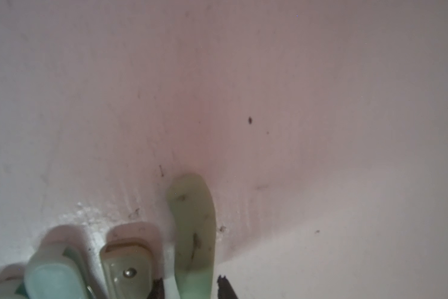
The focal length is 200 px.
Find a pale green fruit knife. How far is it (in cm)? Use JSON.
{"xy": [190, 201], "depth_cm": 8.3}
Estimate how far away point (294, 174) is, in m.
0.095
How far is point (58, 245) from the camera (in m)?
0.085
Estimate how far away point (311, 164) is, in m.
0.095
